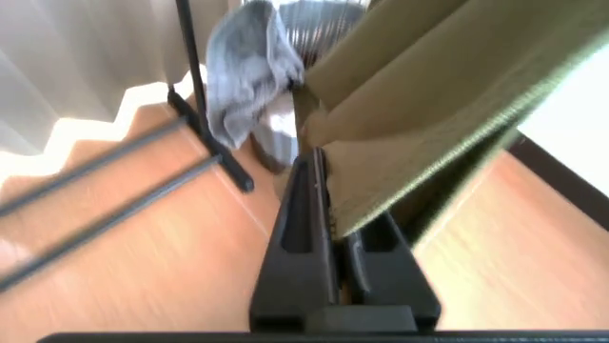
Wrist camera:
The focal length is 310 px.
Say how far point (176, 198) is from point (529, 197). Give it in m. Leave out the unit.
1.017
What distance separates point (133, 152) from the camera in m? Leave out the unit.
0.827
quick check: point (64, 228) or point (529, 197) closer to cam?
point (64, 228)
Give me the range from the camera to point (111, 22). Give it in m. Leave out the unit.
0.714
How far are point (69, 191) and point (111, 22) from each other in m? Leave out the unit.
0.413
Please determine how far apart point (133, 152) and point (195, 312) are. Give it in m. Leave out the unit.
0.446
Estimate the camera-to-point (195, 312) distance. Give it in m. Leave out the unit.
0.665
